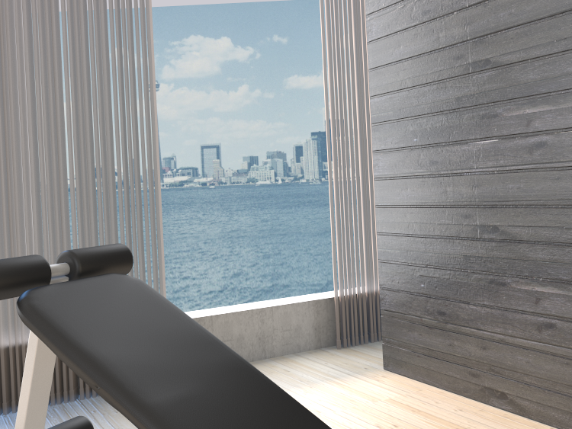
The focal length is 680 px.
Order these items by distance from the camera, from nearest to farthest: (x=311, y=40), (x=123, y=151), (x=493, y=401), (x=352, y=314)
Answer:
1. (x=493, y=401)
2. (x=123, y=151)
3. (x=352, y=314)
4. (x=311, y=40)

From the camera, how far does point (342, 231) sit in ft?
11.8

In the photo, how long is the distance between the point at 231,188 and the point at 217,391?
102 feet

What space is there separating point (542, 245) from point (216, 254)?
3052cm

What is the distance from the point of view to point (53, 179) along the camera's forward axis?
2911 millimetres

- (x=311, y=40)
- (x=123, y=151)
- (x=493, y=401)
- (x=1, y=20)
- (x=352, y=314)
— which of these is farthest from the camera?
(x=311, y=40)

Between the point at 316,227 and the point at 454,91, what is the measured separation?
29769 millimetres

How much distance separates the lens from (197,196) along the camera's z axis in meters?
32.4

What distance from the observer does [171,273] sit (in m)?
32.6

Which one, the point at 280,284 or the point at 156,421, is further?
the point at 280,284

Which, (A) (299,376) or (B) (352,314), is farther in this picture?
(B) (352,314)

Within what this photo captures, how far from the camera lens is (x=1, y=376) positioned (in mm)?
2823

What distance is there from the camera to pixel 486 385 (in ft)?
8.50

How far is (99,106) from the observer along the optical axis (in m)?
2.96

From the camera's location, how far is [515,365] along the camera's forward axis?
2463 millimetres

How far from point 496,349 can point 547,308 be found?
0.30 metres

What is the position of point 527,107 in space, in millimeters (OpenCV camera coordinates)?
(839, -371, 2328)

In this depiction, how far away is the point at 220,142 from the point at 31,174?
2969cm

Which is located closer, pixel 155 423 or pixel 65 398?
pixel 155 423

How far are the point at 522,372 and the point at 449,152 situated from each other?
34.3 inches

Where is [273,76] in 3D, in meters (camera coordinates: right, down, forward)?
(-0.60, -6.60, 32.10)

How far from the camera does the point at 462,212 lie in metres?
2.64

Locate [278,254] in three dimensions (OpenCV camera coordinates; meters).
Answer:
(-0.34, 1.89, 32.44)
